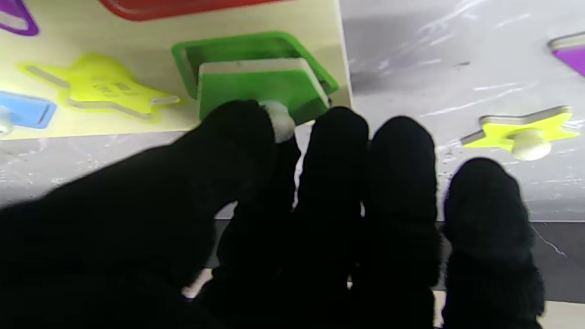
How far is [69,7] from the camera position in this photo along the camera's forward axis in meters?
0.079

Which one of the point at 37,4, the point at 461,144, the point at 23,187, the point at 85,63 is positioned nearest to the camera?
the point at 37,4

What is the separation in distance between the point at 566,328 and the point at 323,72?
1.456 feet

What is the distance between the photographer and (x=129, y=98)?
123mm

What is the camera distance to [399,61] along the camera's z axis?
0.107 meters

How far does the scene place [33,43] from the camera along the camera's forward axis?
92 mm

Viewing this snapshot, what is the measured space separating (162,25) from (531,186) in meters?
0.261

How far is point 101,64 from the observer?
102mm

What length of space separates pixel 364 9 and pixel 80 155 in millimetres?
201

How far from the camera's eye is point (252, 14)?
8.0 centimetres

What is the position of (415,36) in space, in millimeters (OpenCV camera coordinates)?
(33, -35, 96)

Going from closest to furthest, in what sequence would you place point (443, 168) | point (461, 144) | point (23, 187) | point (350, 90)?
point (350, 90) → point (461, 144) → point (443, 168) → point (23, 187)

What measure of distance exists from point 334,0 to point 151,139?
0.436 feet

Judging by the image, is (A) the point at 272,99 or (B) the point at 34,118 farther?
(B) the point at 34,118

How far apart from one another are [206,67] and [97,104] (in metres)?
0.060

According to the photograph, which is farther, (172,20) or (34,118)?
(34,118)

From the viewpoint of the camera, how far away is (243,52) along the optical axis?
9.3cm

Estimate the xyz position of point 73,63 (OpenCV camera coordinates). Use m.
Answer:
(-0.067, -0.031, 0.101)

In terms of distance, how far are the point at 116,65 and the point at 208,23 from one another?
0.038 m

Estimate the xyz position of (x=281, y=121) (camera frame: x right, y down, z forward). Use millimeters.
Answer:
(-3, -13, 105)

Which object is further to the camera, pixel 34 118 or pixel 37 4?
pixel 34 118

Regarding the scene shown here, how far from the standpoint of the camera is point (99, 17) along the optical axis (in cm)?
8.2

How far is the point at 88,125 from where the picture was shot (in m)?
0.149
